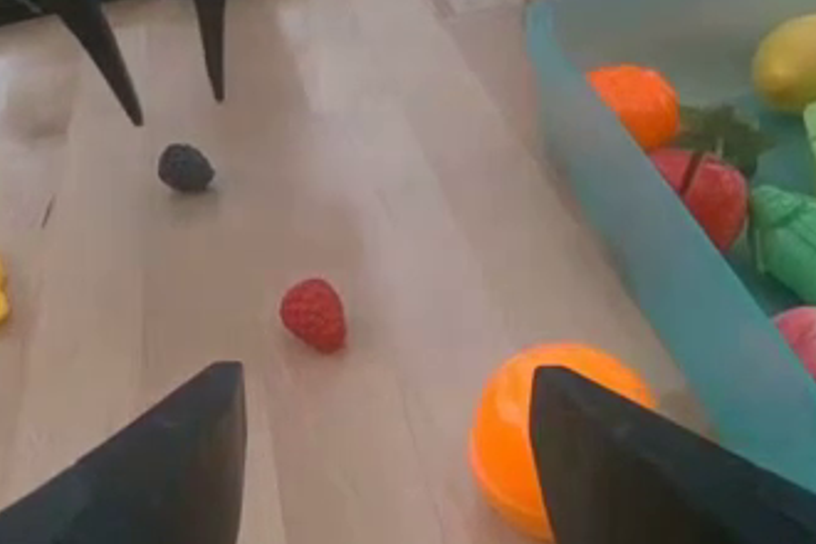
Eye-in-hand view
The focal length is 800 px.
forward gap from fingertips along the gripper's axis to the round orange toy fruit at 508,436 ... 9.9 centimetres.
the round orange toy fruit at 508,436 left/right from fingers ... Right by 4.2 centimetres.
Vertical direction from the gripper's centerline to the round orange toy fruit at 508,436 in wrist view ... Down.
